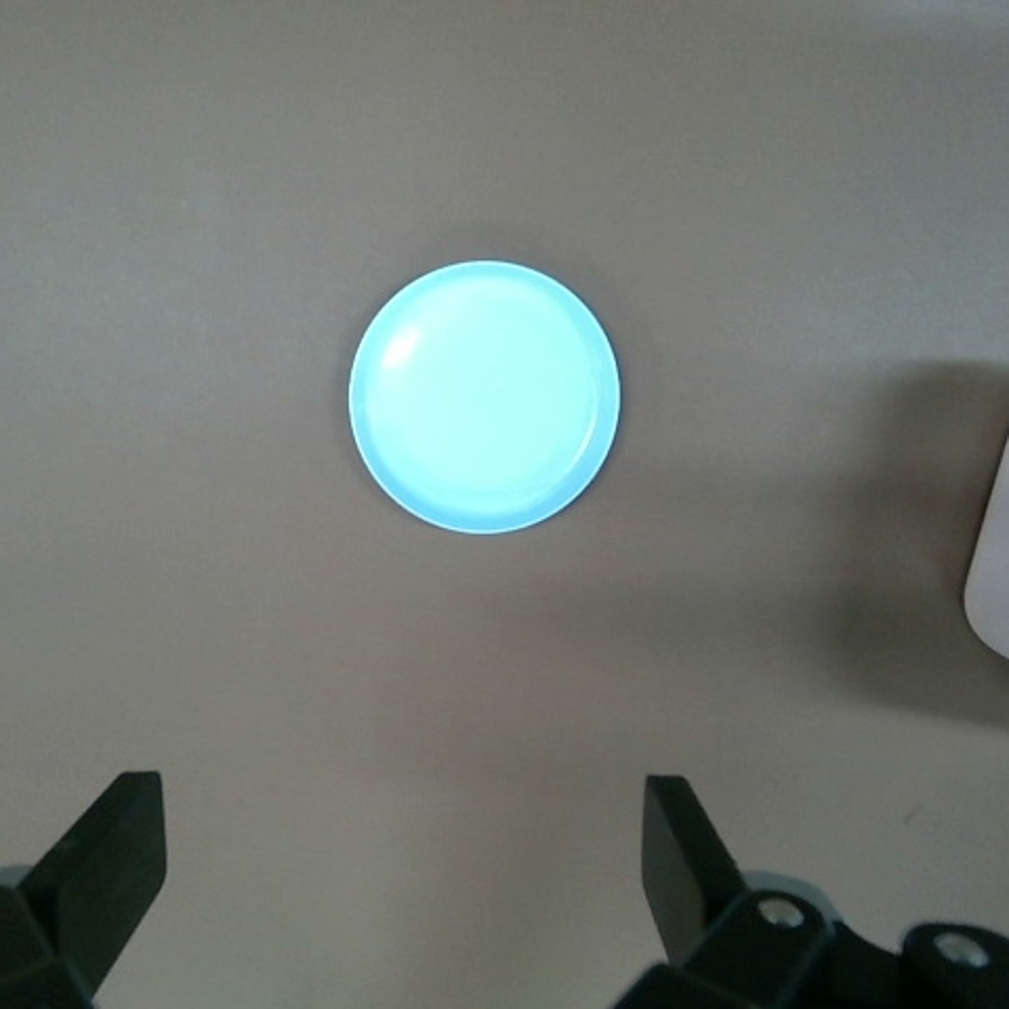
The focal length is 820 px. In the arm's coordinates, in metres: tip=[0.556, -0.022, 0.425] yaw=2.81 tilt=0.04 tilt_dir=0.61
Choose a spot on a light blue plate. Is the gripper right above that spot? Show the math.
Light blue plate: at (482, 379)
Going straight down, the gripper lands at: (452, 533)
Error right in the image ≈ 0.023 m
Error up in the image ≈ 0.107 m
Image right, in the arm's axes = (cos(yaw), sin(yaw)) = (cos(2.81), sin(2.81)) = (-0.946, 0.326)
Image up, in the arm's axes = (-sin(yaw), cos(yaw)) = (-0.326, -0.946)
Move = error right * image right + error up * image up = 0.023 * (-0.946, 0.326) + 0.107 * (-0.326, -0.946) = (-0.057, -0.094) m
Goal = tip + move = (0.556, -0.022) + (-0.057, -0.094) = (0.499, -0.116) m
Distance to move = sqrt((-0.057)^2 + (-0.094)^2) = 0.110 m
Lined up (within 0.02 m)? 0.110 >= 0.02, so no
